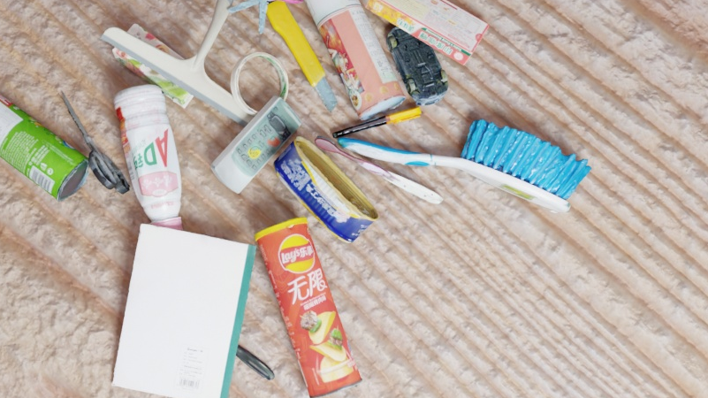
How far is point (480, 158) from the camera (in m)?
1.04
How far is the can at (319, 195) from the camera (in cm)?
104.0
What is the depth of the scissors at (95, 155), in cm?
107.3
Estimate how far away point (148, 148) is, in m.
1.03
